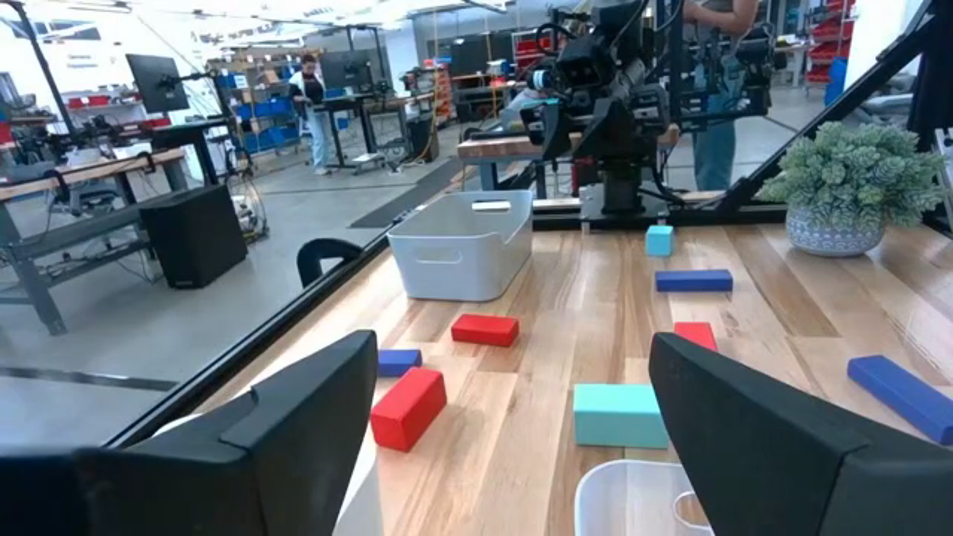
1. Could you work out how the teal block at pixel column 617, row 416 must move to reach the white bin at pixel column 462, row 244, in terms of the camera's left/right, up/down and forward/back?
left: 10.9 centimeters, then up: 12.4 centimeters, then forward: 20.8 centimeters
2. Which horizontal direction in the frame leads the red block at pixel column 405, row 411 to the teal block at pixel column 617, row 416?
right
3. With respect to the picture, does the white bin at pixel column 462, row 244 head down or up to reach the red block at pixel column 405, row 411?
down
4. Destination is the red block at pixel column 405, row 411. Moving the white bin at pixel column 462, row 244 there: closer to the camera or farther from the camera?
closer
5. If someone slid the purple block at pixel column 395, row 359 over to the white bin at pixel column 462, row 244, would it travel up or down in the frame?
up
6. Is my hand over to the right of the purple block at pixel column 395, row 359? Return a boolean.
true
